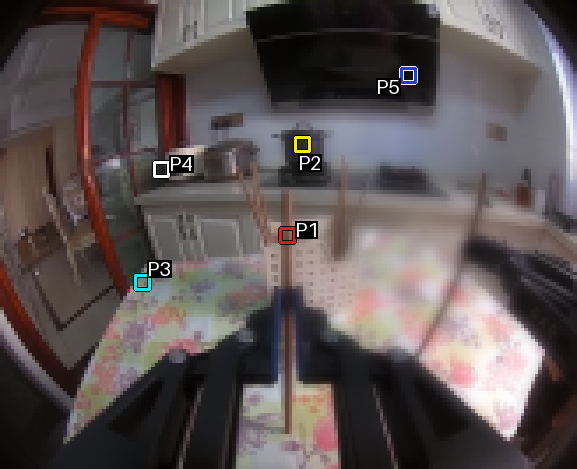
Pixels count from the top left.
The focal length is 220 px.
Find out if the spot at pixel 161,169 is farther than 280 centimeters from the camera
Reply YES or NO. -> NO.
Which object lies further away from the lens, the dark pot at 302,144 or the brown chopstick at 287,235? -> dark pot
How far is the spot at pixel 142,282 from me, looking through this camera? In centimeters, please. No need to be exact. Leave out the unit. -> 46
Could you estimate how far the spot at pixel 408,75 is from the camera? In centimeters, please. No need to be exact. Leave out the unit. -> 75
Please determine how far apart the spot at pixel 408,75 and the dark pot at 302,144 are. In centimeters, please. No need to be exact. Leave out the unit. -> 68
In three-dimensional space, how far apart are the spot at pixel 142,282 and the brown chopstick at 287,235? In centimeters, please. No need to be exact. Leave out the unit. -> 49
